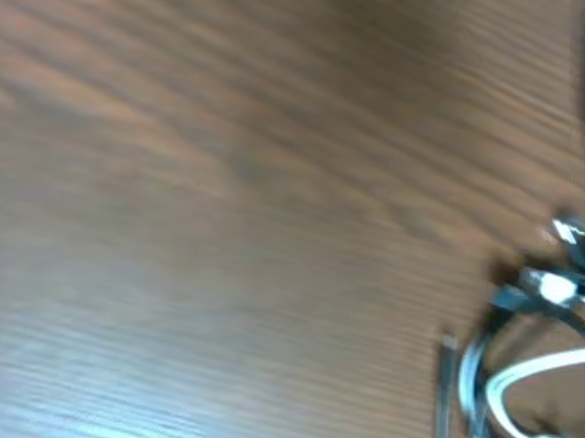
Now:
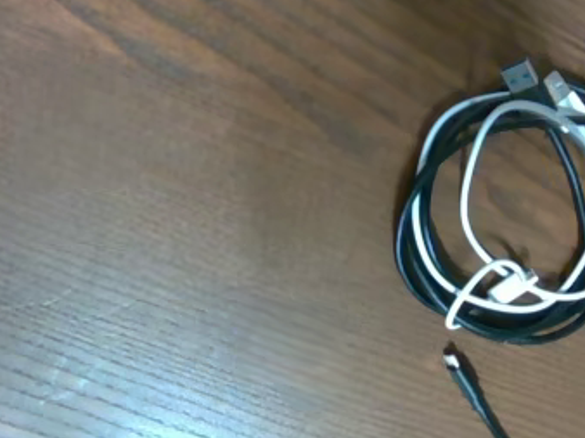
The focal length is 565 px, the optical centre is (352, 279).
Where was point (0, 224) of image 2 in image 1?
out of view
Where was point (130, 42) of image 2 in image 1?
[19, 88]
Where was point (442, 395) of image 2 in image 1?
[361, 412]
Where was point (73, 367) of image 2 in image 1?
out of view
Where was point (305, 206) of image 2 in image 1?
[208, 237]
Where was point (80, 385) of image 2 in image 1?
out of view
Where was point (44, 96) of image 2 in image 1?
out of view
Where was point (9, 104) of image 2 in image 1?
out of view
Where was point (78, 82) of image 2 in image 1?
out of view
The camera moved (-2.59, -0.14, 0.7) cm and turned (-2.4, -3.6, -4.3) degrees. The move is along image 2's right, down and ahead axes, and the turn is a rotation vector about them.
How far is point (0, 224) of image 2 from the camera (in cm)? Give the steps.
Match in image 1: out of view, so can't triangulate
Depth by eye: about 22.4 cm
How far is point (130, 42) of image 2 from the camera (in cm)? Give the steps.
Match in image 1: (19, 88)
Lens distortion: small
Corrected for the turn = (19, 88) rotated by (2.4, 3.6, 4.3) degrees = (76, 45)
Parallax in x = 76 - 130 = -54 px
Pixels from centre = 76 - 352 = -276 px
Depth = (focal length * move right - pixels from centre * move ahead) / parallax = (565 * (-2.59) - (-276) * 0.7) / (-54) = (-1463.35 - (-193.2)) / (-54) = -1270.15 / (-54) = 23.5 cm
